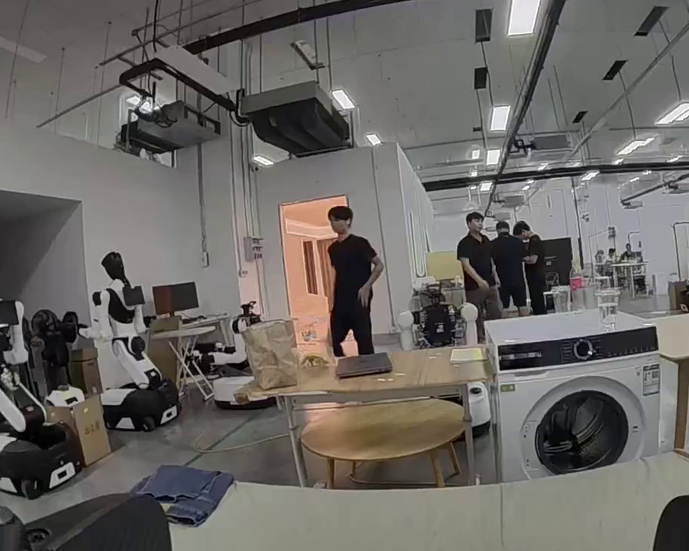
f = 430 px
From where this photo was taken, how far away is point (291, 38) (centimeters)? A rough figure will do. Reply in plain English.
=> Point (291, 38) has a depth from the camera of 648 centimeters.
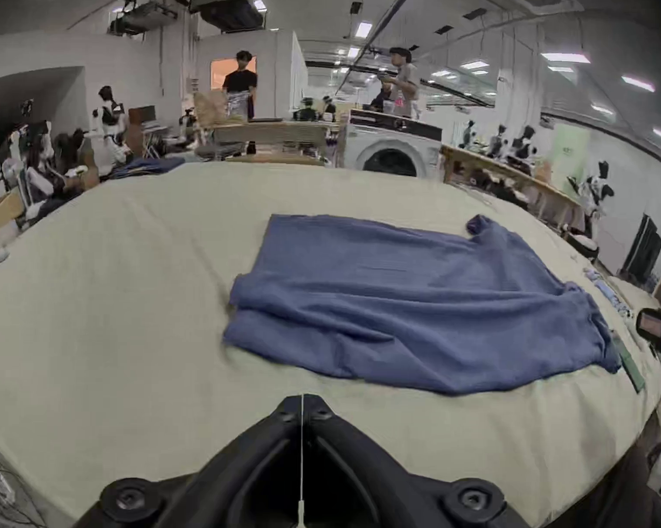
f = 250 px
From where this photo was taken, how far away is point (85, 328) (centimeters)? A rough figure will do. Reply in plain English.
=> Point (85, 328) has a depth from the camera of 17 centimeters.
